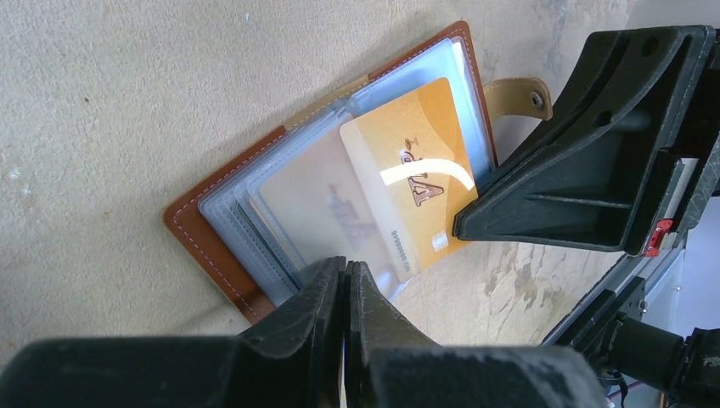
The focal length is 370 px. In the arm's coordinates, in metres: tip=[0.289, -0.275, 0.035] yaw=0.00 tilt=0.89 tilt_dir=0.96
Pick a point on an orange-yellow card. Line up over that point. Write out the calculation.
Orange-yellow card: pixel (403, 144)
Spot straight below the gripper: (314, 251)
Error right in the image ≈ 0.029 m
Error up in the image ≈ 0.049 m
Image right, in the arm's axes = (cos(yaw), sin(yaw)) = (cos(0.00), sin(0.00)) = (1.000, 0.000)
Image up, in the arm's axes = (-sin(yaw), cos(yaw)) = (0.000, 1.000)
Move = error right * image right + error up * image up = 0.029 * (1.000, 0.000) + 0.049 * (0.000, 1.000) = (0.029, 0.049) m
New position = tip + move = (0.289, -0.275) + (0.029, 0.049) = (0.318, -0.226) m
Distance to move = sqrt(0.029^2 + 0.049^2) = 0.057 m
Already lined up (within 0.02 m)? 0.057 >= 0.02, so no
